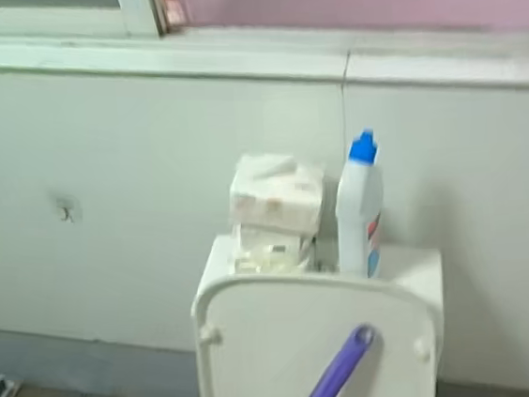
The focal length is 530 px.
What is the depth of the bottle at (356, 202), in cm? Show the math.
Edges: (364, 129), (356, 276)
Real span ≈ 19.0 cm
Span in the image = √((364 - 356)² + (276 - 129)²) = 147 px
Depth = focal length × real span / span in the image = 530 × 19.0 / 147 = 68.5 cm
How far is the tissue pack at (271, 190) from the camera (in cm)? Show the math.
Edges: (229, 195), (324, 195)
Real span ≈ 12.5 cm
Span in the image = 324 - 229 = 95 px
Depth = focal length × real span / span in the image = 530 × 12.5 / 95 = 69.7 cm
